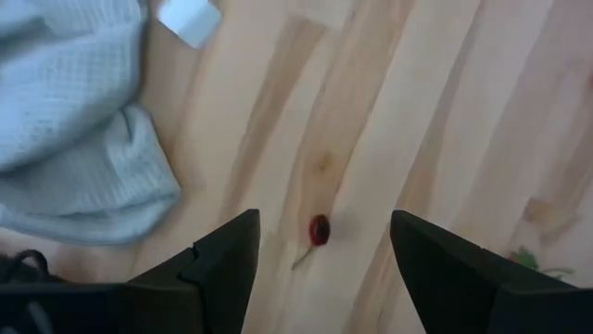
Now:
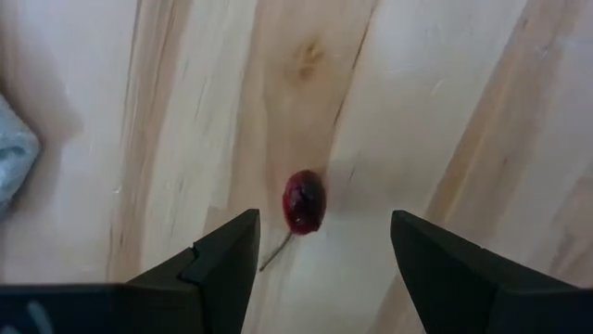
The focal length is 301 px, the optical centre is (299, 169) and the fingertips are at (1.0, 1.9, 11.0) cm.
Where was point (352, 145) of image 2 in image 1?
[345, 202]
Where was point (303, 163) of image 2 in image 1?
[319, 211]
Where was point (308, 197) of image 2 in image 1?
[323, 227]
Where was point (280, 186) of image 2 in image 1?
[306, 222]
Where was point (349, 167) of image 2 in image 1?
[343, 214]
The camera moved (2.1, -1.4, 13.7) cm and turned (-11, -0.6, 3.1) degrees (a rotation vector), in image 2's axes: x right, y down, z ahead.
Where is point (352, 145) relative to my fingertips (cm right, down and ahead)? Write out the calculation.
Same point in image 1: (345, 202)
Lens distortion: small
Without the rotation = (345, 202) rotated by (11, 0.6, -3.1) degrees = (348, 141)
Disparity in x = 348 − 352 = -4 px, too small to triangulate
Depth by eye ≈ 13.4 cm
Right of the camera = (x − centre x) × depth / focal length = (352 − 299) × 13.4 / 301 = 2.4 cm
Down from the camera = (y − centre y) × depth / focal length = (145 − 169) × 13.4 / 301 = -1.1 cm
Offset = (right, down, depth) − fingertips = (2.4, -1.1, 13.4) − (1.0, 1.9, 11.0) = (1.4, -3.0, 2.4) cm
Is that point where the fingertips would close? no
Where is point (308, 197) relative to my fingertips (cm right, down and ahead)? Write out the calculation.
Same point in image 1: (323, 227)
Lens distortion: small
Without the rotation = (323, 227) rotated by (11, 0.6, -3.1) degrees = (327, 167)
Disparity in y = 167 − 197 = -30 px
Pixels from centre = 167 − 169 = -2 px
Depth = (focal length × move down − pixels from centre × move ahead) / disparity = (301 × (-1.4) − (-2) × 13.7) / (-30) = (-421.4 − (-27.4)) / (-30) = -394 / (-30) = 13.1 cm
Right of the camera = (x − centre x) × depth / focal length = (308 − 299) × 13.1 / 301 = 0.4 cm
Down from the camera = (y − centre y) × depth / focal length = (197 − 169) × 13.1 / 301 = 1.2 cm
Offset = (right, down, depth) − fingertips = (0.4, 1.2, 13.1) − (1.0, 1.9, 11.0) = (-0.6, -0.7, 2.1) cm
Is that point where the fingertips would close? no
